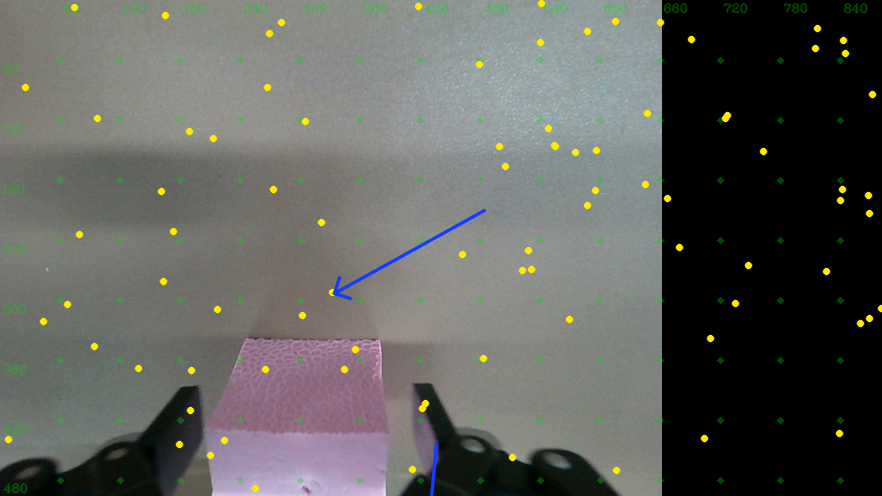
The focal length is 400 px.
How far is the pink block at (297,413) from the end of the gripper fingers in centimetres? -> around 3.4 cm
